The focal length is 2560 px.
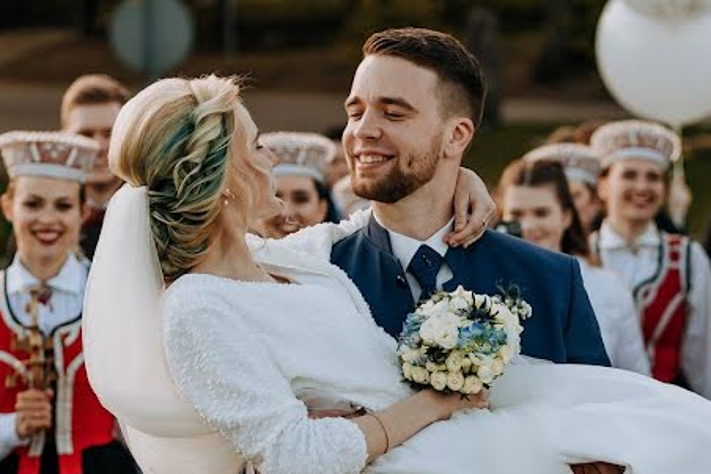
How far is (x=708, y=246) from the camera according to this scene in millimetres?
11571

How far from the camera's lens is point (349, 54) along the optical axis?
140 ft

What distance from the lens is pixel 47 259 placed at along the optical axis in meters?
8.01

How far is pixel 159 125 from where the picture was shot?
5109 mm

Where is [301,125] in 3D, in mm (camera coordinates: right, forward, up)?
(-773, 36694, 1594)

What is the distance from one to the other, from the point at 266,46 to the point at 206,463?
136 feet

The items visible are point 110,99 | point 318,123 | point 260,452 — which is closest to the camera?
point 260,452

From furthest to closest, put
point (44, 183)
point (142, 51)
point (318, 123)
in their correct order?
point (318, 123), point (142, 51), point (44, 183)

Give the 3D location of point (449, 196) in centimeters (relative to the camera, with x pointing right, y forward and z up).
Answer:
(20, 555, 9)

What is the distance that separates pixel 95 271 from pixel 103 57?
4075cm

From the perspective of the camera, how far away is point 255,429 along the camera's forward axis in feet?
16.1

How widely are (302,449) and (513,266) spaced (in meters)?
0.86

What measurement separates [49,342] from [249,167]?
284 centimetres

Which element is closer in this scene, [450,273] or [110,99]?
[450,273]

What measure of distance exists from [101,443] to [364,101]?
2883mm

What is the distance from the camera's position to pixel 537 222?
9356 millimetres

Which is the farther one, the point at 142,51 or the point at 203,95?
the point at 142,51

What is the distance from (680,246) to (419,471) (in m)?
5.55

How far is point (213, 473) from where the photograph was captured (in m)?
5.15

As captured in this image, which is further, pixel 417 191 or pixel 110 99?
pixel 110 99

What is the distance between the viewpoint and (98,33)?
162 ft

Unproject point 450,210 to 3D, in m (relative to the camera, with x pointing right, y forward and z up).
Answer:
(0.21, 5.56, 0.06)

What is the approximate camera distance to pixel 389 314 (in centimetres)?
543
